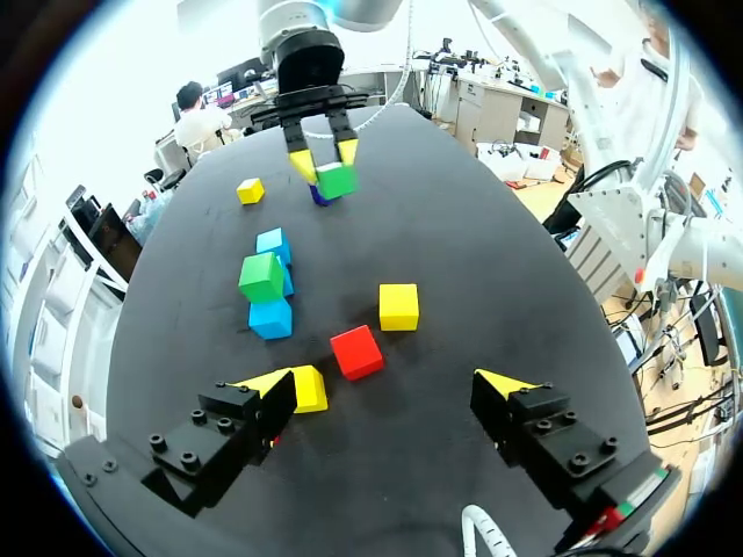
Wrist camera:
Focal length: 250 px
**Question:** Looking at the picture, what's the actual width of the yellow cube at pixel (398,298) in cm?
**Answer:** 3.0 cm

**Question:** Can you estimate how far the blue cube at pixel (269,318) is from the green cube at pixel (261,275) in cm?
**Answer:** 3.7 cm

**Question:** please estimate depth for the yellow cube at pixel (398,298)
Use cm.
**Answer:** 19.3 cm

